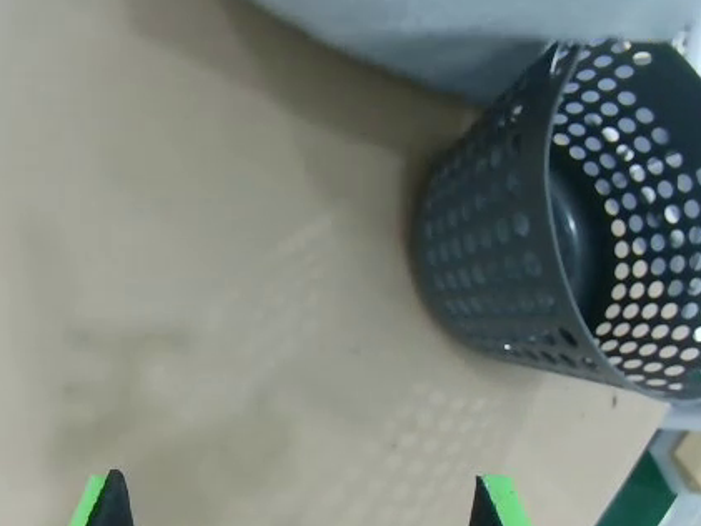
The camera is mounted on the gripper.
Input: The basket at pixel [605, 238]: more than 280 mm from the lens or not? Return a boolean.
Output: true
Input: Which of the two, the point at [49, 342] or the point at [685, 300], is further from the camera?
Output: point at [685, 300]
Input: What's the depth to the point at [618, 115]? (Unit: mm) Digits only.
Output: 457
Input: How far from the camera would you say the point at [155, 342] is? (Unit: mm) Digits only.
Output: 408
Input: Compute the depth of the point at [696, 267] in camera coordinates. (Unit: mm) Digits only.
Output: 448
